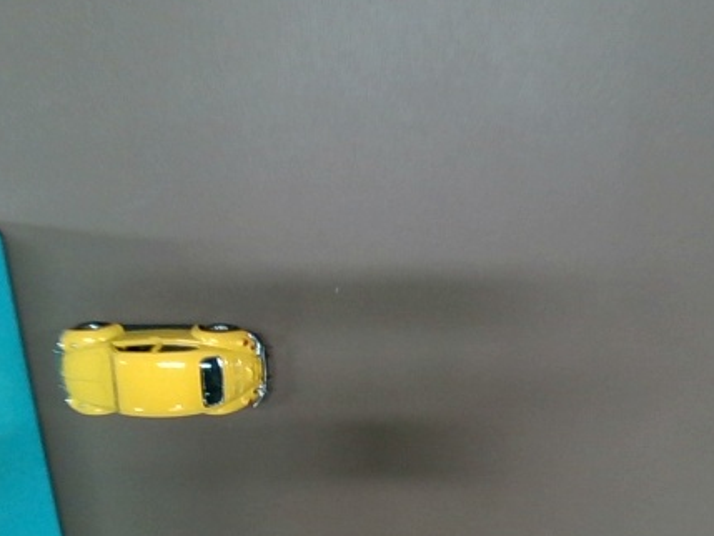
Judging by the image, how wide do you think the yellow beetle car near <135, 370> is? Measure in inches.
1.8 in or so.
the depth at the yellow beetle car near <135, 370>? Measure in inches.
12.5 in.
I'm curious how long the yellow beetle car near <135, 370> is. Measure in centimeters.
10.3 cm.
